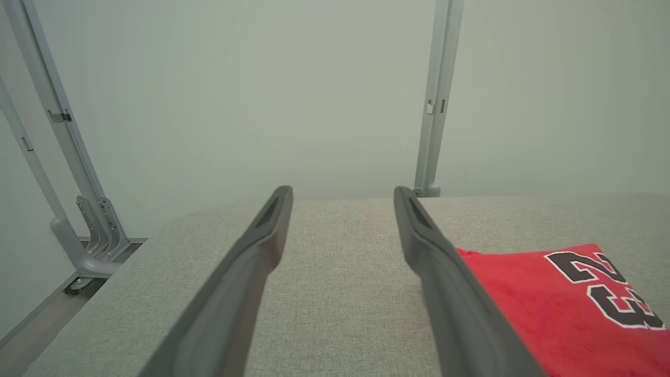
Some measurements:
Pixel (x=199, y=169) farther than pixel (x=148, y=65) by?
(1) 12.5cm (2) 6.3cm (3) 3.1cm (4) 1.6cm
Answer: 1
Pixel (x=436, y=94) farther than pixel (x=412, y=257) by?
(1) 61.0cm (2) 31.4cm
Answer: 1
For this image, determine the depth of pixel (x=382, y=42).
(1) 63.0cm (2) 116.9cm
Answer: 1
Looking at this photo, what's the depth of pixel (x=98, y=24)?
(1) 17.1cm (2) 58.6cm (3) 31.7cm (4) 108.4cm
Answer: 2
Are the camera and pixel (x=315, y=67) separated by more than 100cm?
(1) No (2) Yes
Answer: 1
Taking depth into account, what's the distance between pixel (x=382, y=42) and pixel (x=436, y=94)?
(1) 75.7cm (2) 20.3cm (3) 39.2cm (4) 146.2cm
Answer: 2
